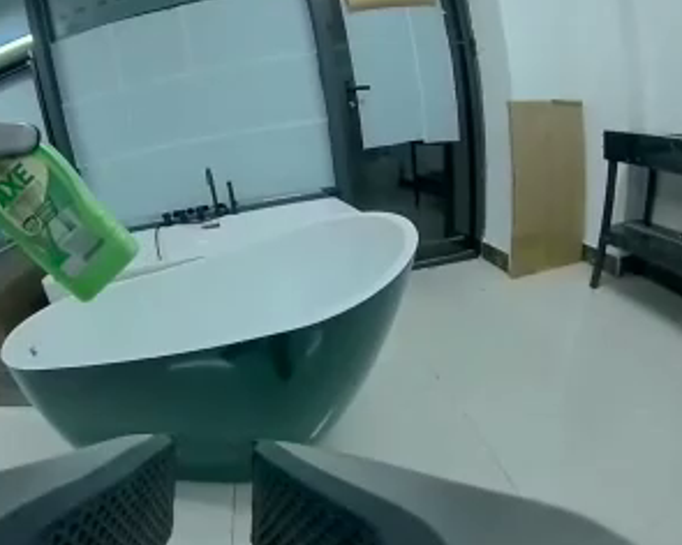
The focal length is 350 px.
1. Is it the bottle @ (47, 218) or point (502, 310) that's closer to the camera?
bottle @ (47, 218)
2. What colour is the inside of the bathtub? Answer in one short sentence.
The inside of the bathtub is white.
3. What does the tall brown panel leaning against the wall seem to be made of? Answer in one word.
Cardboard
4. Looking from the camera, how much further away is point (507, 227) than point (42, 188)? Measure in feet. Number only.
6.3
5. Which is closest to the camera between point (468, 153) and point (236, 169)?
point (236, 169)
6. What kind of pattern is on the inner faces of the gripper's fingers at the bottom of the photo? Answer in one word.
Crosshatch
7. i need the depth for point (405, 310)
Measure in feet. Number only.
6.1
